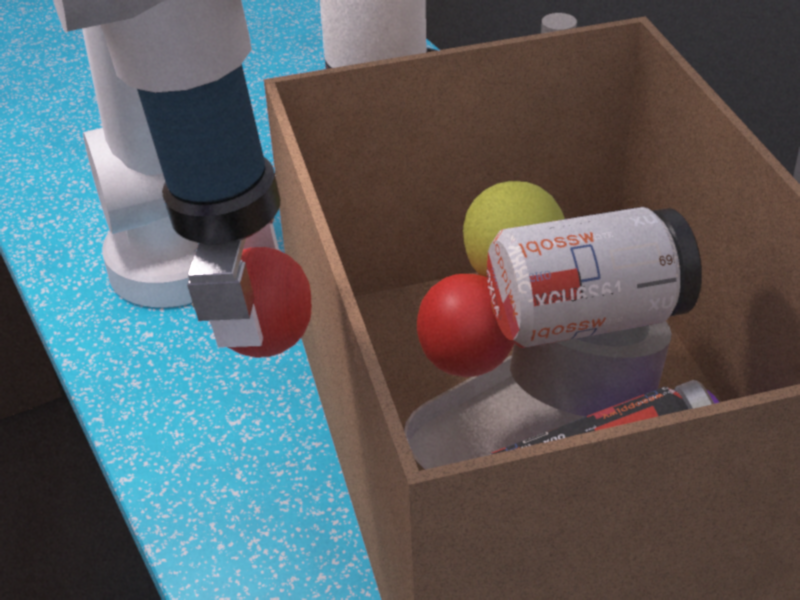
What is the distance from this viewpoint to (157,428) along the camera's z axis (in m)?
0.907

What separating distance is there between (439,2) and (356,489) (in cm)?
277.2

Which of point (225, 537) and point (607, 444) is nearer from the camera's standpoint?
point (607, 444)

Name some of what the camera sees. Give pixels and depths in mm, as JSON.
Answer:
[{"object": "jar", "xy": [593, 275], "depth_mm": 719}]

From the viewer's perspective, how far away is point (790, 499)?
0.667 meters

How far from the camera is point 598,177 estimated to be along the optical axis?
1.000m

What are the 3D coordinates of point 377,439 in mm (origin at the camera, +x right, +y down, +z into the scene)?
(-12, 76, 648)

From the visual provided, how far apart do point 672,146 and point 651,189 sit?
61 millimetres

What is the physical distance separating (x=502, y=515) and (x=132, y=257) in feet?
1.685

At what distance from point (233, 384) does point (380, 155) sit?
0.215 m

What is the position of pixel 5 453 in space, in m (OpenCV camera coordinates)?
(-0.707, 0.275, 2.129)

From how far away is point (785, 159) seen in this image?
2.742 metres

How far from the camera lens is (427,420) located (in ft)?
2.928

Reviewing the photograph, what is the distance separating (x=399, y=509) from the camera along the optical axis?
619 millimetres

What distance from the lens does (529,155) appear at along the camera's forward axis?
0.966 meters

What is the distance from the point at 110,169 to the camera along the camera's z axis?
934 millimetres

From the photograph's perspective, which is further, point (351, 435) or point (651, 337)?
point (651, 337)

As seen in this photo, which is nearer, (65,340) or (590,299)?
(590,299)
